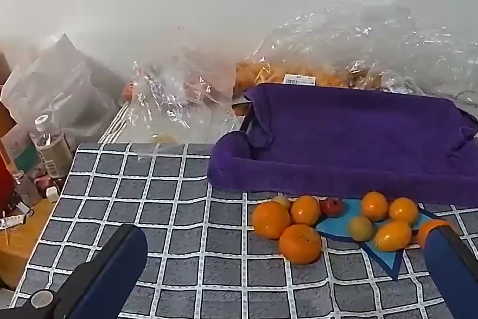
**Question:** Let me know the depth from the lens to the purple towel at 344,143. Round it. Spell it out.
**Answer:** forty-seven centimetres

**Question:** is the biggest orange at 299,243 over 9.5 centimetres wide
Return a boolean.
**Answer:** false

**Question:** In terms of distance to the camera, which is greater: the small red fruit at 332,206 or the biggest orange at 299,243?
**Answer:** the small red fruit

